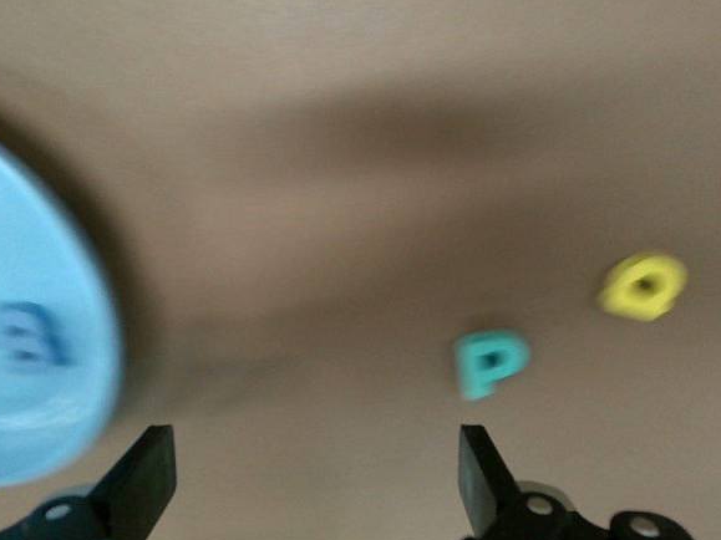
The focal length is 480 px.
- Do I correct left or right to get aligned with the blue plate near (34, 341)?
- left
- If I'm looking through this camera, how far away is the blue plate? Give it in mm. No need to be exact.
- approx. 225 millimeters
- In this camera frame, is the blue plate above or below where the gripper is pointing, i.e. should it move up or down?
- up
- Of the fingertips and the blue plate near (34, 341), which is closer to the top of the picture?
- the blue plate near (34, 341)
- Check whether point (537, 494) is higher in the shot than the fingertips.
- no
